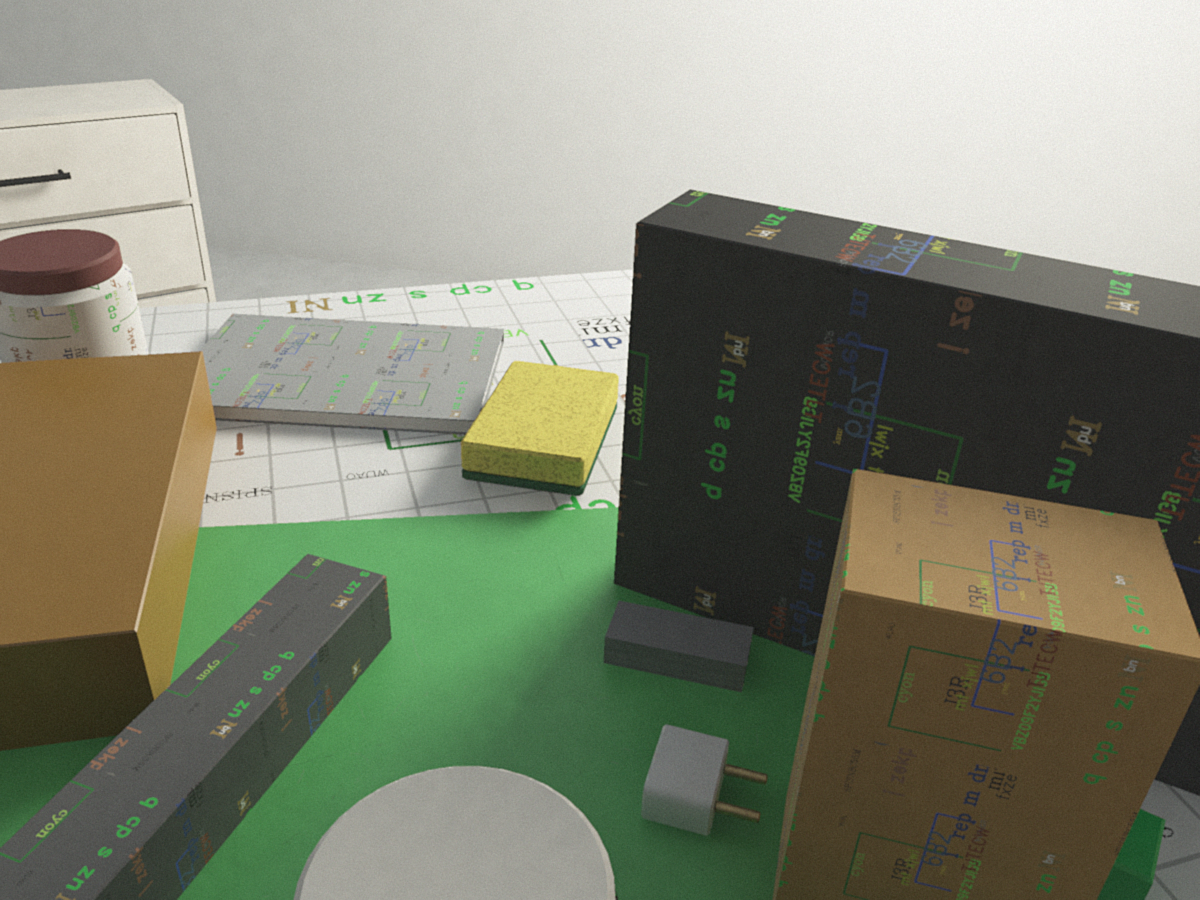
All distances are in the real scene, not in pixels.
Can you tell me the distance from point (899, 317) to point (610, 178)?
2605mm

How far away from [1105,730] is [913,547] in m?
0.068

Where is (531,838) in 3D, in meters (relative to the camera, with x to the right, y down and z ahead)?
(-0.018, 0.100, 0.258)

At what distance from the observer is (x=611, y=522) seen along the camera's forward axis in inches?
22.08

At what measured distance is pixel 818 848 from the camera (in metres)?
0.321

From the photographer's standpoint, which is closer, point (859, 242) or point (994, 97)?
point (859, 242)

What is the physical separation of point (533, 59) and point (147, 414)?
2460 mm

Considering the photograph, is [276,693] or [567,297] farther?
[567,297]

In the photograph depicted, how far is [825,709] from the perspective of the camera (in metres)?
0.291

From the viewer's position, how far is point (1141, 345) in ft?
1.133

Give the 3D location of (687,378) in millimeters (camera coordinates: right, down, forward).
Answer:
(38, -31, 437)

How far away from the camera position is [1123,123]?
2.544 meters

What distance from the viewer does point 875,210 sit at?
2.777 meters

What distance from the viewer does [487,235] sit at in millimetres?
3045

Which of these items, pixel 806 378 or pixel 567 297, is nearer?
pixel 806 378

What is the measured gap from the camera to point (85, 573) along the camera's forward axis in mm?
419

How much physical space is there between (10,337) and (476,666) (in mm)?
363
